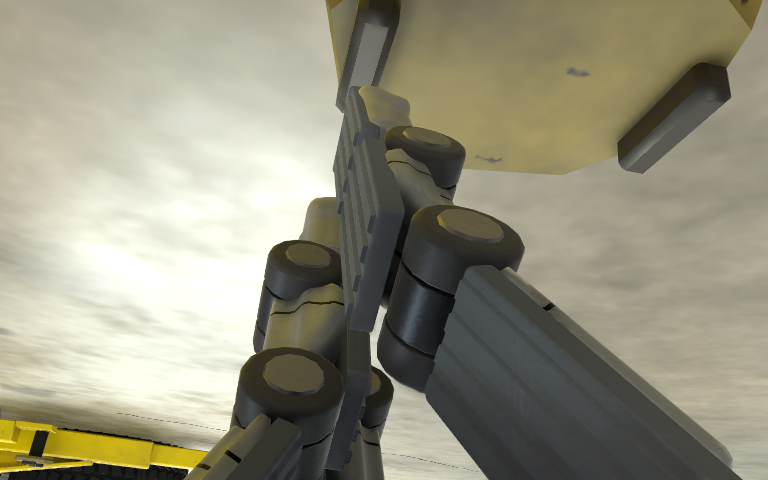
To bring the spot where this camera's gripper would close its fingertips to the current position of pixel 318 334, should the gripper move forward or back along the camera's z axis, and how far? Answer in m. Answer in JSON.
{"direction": "back", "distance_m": 0.041}

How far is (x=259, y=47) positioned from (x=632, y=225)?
17.02 inches

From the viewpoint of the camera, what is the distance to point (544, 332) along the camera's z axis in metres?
0.066

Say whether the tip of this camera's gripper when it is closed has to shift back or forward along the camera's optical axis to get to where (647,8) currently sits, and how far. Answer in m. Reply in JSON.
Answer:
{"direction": "forward", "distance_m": 0.038}

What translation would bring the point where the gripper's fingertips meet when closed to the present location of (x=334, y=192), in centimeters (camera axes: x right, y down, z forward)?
(-4.2, -5.7, 55.4)

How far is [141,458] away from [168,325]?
1.795m

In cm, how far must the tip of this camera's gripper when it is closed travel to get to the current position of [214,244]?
74.8

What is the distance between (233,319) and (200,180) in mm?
512

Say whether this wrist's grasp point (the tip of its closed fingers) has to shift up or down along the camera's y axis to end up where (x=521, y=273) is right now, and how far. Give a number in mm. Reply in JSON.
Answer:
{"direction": "down", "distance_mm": 37}

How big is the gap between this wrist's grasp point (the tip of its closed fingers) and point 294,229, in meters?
0.657

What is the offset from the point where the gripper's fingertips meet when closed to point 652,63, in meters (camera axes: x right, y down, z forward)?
(0.094, -0.061, 0.058)

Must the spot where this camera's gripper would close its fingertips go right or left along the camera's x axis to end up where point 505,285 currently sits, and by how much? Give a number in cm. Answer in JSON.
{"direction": "right", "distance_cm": 2.4}

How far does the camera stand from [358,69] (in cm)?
20.1

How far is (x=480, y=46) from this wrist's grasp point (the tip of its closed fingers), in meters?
0.098

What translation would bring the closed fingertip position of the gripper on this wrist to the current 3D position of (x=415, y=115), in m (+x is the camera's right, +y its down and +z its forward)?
(0.022, -0.052, 0.095)

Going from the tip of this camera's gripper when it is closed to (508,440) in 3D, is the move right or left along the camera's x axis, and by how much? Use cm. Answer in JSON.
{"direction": "right", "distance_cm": 2.3}

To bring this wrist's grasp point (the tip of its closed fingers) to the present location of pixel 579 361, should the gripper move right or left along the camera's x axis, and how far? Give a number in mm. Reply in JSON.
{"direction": "right", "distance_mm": 29}

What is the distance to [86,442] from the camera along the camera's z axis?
2.715m

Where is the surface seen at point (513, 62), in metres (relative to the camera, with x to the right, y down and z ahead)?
(0.041, -0.057, 0.211)

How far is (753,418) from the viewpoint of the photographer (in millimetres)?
1476
